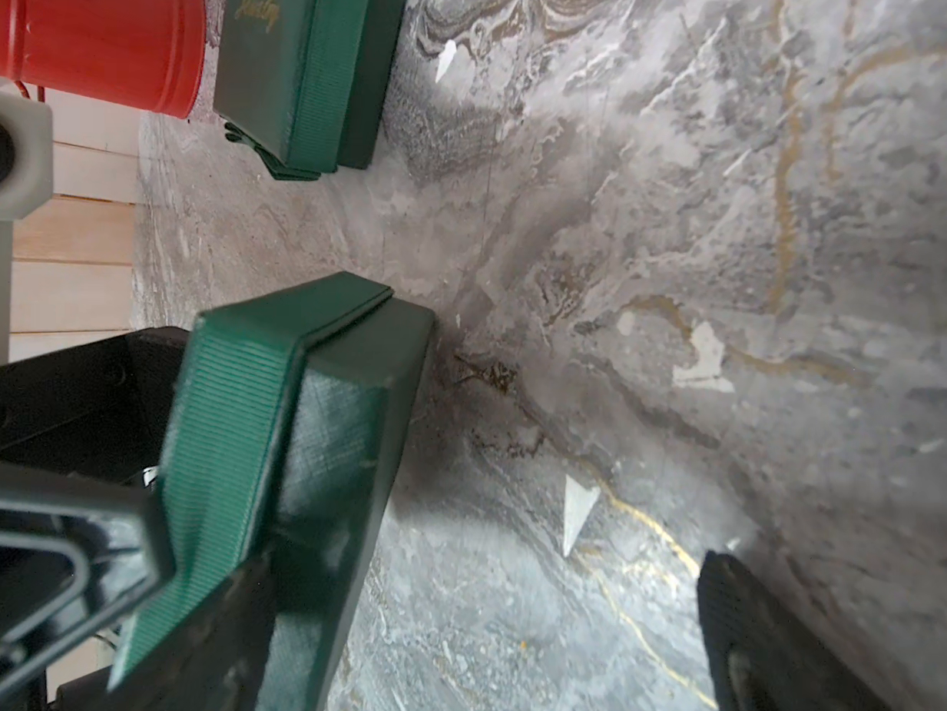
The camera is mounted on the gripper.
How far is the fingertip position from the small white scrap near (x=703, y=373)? 0.057 m
